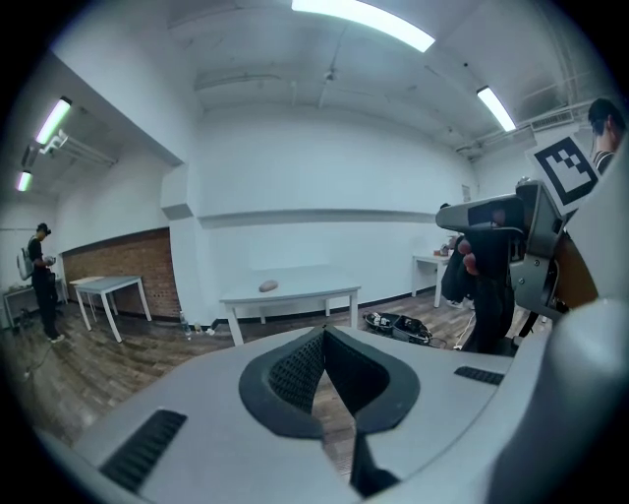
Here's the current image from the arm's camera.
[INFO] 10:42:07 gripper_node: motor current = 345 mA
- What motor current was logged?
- 345 mA
- Estimate the distance from the camera to the table at pixel x=295, y=294. Measure in m.
- approximately 0.98 meters
- Say the depth of the spot at pixel x=307, y=192. Measure in m.
- approximately 1.77 meters
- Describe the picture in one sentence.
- A fisheye view over a gripper's dark jaws shows a white-walled room with tables, a wooden floor, ceiling lights and a few people.
- As seen in the photo, which lies farther from the camera: the spot at pixel x=302, y=297 or the spot at pixel x=337, y=171?
- the spot at pixel x=337, y=171
- closer one? the spot at pixel x=223, y=198 / the spot at pixel x=398, y=274
- the spot at pixel x=223, y=198
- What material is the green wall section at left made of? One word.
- Brick (reddish-brown)
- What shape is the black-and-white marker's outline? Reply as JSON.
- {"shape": "square"}
